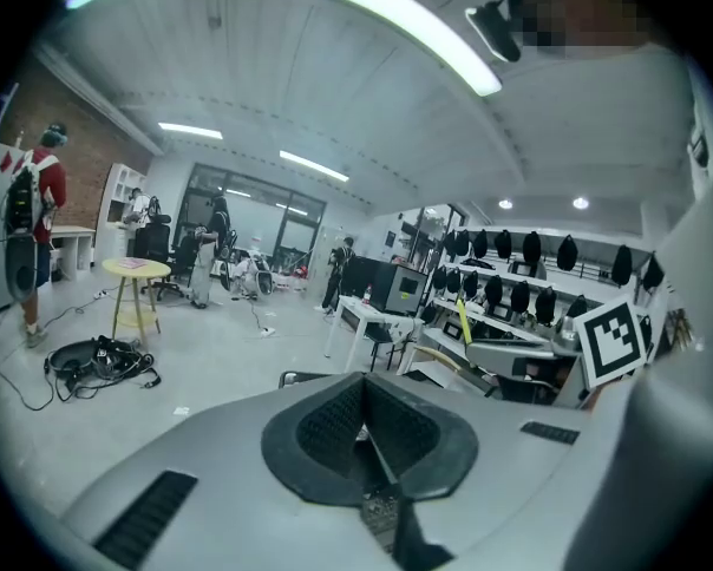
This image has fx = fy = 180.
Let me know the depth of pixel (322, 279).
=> 408.9cm.
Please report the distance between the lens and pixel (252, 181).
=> 357.3cm.
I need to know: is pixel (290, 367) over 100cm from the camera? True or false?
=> True.
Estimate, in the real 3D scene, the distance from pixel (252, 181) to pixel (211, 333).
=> 372.0cm.
